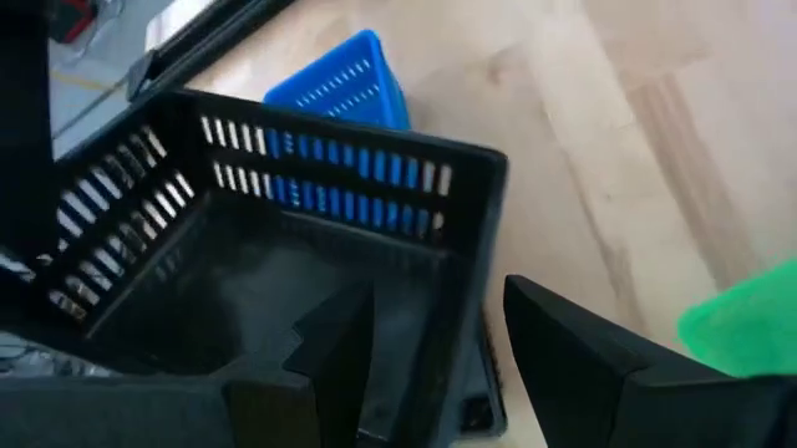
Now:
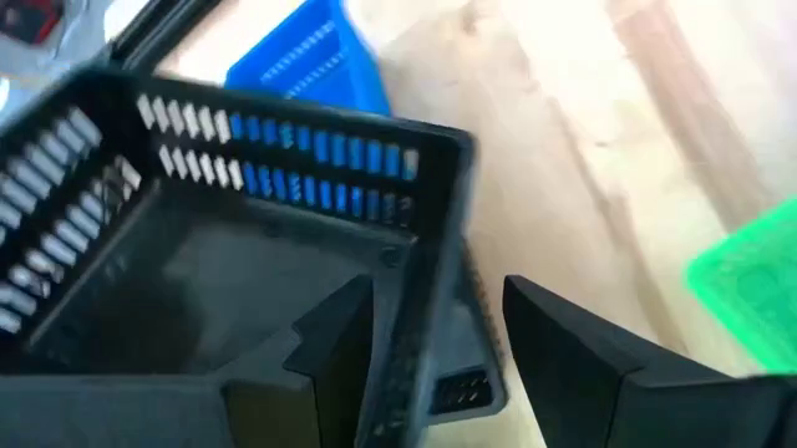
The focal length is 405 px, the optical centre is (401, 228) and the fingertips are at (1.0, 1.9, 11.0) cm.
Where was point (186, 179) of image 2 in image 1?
[236, 192]
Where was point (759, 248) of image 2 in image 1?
[745, 309]
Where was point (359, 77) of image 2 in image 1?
[390, 109]
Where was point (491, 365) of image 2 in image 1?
[493, 393]
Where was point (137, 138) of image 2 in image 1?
[195, 154]
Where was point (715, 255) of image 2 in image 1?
[705, 311]
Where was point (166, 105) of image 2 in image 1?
[224, 124]
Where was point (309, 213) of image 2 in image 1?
[347, 226]
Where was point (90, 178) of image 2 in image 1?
[151, 188]
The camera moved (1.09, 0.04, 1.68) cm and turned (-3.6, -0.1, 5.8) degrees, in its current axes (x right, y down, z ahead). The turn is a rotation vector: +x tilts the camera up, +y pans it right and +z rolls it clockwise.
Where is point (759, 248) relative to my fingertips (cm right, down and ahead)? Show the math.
Match in image 1: (745, 309)
Lens distortion: small
Without the rotation = (745, 309) rotated by (3.6, 0.1, -5.8) degrees = (749, 248)
Shift in x = 749 − 759 = -10 px
Pixels from centre = 749 − 401 = 348 px
Depth = (focal length × move right − pixels from centre × move ahead) ÷ shift = (405 × 1.09 − 348 × 1.68) ÷ (-10) = (441.45 − 584.64) ÷ (-10) = -143.19 ÷ (-10) = 14.3 cm
Right of the camera ≈ 12.8 cm
Down from the camera ≈ 0.7 cm
From the fingertips = (right, down, depth) − fingertips = (12.8, 0.7, 14.3) − (1.0, 1.9, 11.0) = (11.8, -1.2, 3.3) cm
If I closed now, would that point be between the fingertips? no
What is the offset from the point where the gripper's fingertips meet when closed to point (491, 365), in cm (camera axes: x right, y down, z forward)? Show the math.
Match in image 1: (493, 393)
Lens distortion: small, but the point shifts too little to triangulate reliably
Depth by eye ≈ 18.3 cm
Right of the camera = (x − centre x) × depth ÷ focal length = (491 − 401) × 18.3 ÷ 405 = 4.1 cm
Down from the camera = (y − centre y) × depth ÷ focal length = (365 − 228) × 18.3 ÷ 405 = 6.2 cm
From the fingertips = (right, down, depth) − fingertips = (4.1, 6.2, 18.3) − (1.0, 1.9, 11.0) = (3.1, 4.3, 7.3) cm
If I closed now, would that point be between the fingertips? no
